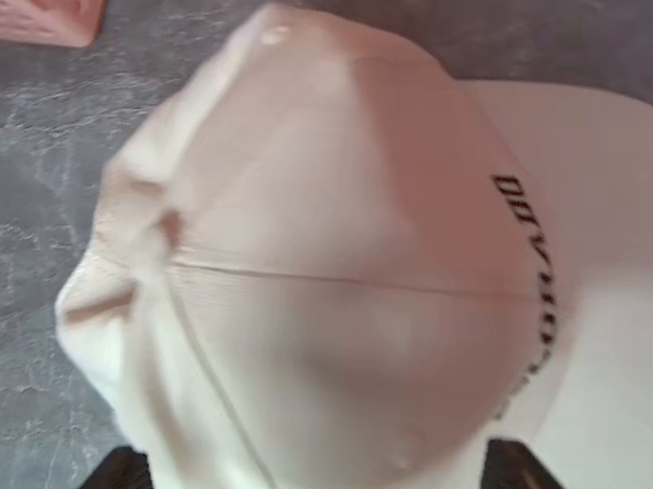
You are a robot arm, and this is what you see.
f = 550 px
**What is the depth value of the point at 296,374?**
Roughly 0.134 m.

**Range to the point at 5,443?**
It's 0.271 m away.

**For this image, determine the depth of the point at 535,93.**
0.242 m or so.

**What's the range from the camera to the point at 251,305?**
0.135 m, roughly.

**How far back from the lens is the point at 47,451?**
Roughly 0.267 m.

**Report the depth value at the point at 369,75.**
0.150 m from the camera.

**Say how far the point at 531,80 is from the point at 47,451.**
~0.272 m

